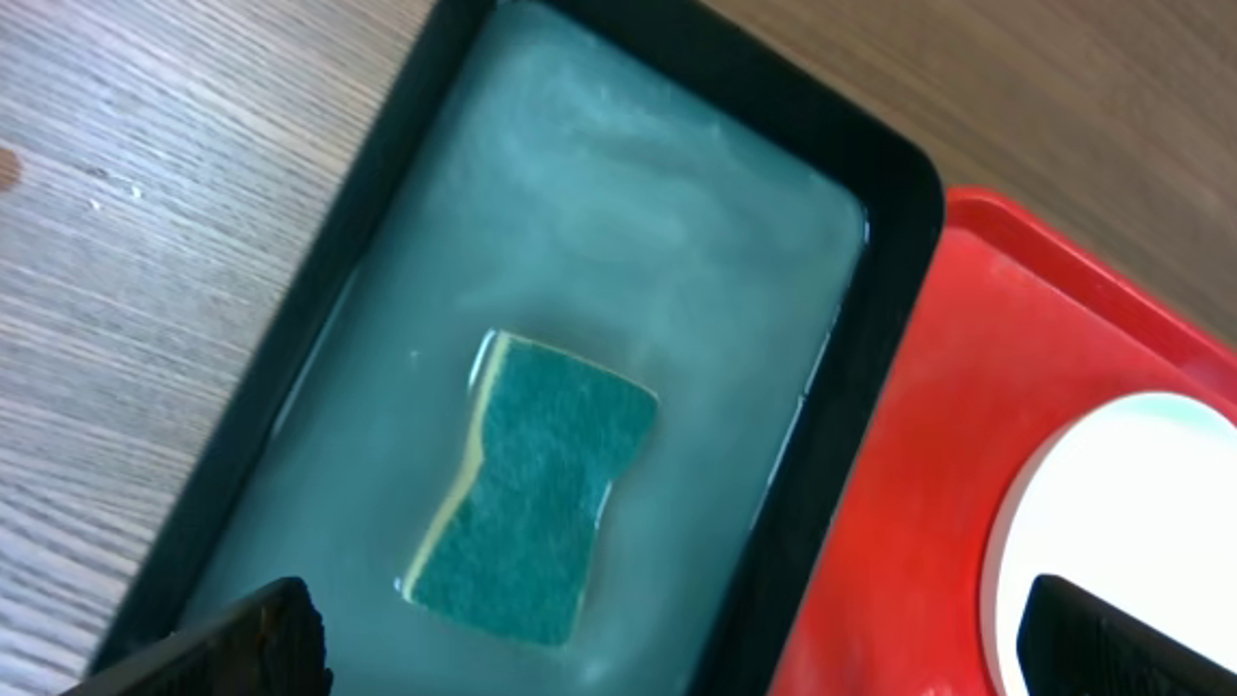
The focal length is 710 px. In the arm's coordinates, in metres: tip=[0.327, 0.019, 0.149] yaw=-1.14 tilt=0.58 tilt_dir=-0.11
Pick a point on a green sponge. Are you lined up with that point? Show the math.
Green sponge: at (563, 418)
Spot straight below the gripper: (532, 487)
Error right in the picture: about 0.010 m
Error up in the picture: about 0.022 m
Picture right, in the arm's axes = (cos(yaw), sin(yaw)) = (cos(-1.14), sin(-1.14)) = (0.418, -0.909)
Picture up, in the arm's axes = (-sin(yaw), cos(yaw)) = (0.909, 0.418)
Move = error right * picture right + error up * picture up = 0.010 * (0.418, -0.909) + 0.022 * (0.909, 0.418) = (0.024, 0.000) m
New position = tip + move = (0.327, 0.019) + (0.024, 0.000) = (0.351, 0.019) m
Length of the move = sqrt(0.024^2 + 0.000^2) = 0.024 m
Lined up (within 0.02 m)? 0.024 >= 0.02, so no
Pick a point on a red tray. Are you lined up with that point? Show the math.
Red tray: at (1039, 336)
Spot straight below the gripper: (532, 487)
Error right in the picture: about 0.236 m
Error up in the picture: about 0.058 m
Picture right, in the arm's axes = (cos(yaw), sin(yaw)) = (cos(-1.14), sin(-1.14)) = (0.418, -0.909)
Picture up, in the arm's axes = (-sin(yaw), cos(yaw)) = (0.909, 0.418)
Move = error right * picture right + error up * picture up = 0.236 * (0.418, -0.909) + 0.058 * (0.909, 0.418) = (0.151, -0.190) m
New position = tip + move = (0.327, 0.019) + (0.151, -0.190) = (0.478, -0.171) m
Length of the move = sqrt(0.151^2 + (-0.190)^2) = 0.243 m
Lined up (within 0.02 m)? 0.243 >= 0.02, so no
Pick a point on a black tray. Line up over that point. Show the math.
Black tray: at (634, 9)
Spot straight below the gripper: (532, 487)
Error right in the picture: about 0.032 m
Error up in the picture: about 0.161 m
Picture right, in the arm's axes = (cos(yaw), sin(yaw)) = (cos(-1.14), sin(-1.14)) = (0.418, -0.909)
Picture up, in the arm's axes = (-sin(yaw), cos(yaw)) = (0.909, 0.418)
Move = error right * picture right + error up * picture up = 0.032 * (0.418, -0.909) + 0.161 * (0.909, 0.418) = (0.160, 0.038) m
New position = tip + move = (0.327, 0.019) + (0.160, 0.038) = (0.487, 0.057) m
Length of the move = sqrt(0.160^2 + 0.038^2) = 0.164 m
Already lined up (within 0.02 m)? 0.164 >= 0.02, so no
